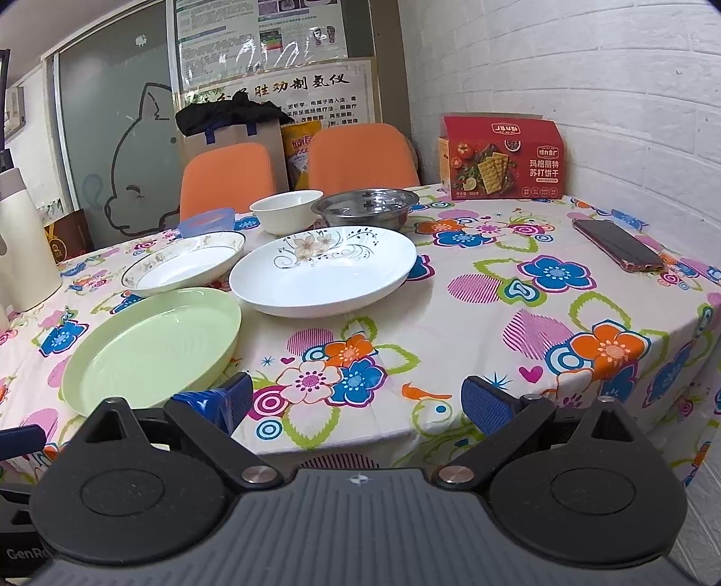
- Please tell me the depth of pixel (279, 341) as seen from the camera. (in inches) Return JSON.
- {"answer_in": 10.1}
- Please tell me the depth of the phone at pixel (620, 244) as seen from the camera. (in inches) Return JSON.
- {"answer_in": 12.9}
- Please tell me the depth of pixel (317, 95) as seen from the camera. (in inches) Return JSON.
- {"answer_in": 52.1}
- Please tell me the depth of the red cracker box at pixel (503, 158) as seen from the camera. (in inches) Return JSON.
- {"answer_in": 20.6}
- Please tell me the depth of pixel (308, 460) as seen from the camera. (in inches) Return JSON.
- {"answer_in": 6.7}
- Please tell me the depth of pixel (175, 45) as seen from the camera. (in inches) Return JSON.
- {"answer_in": 42.2}
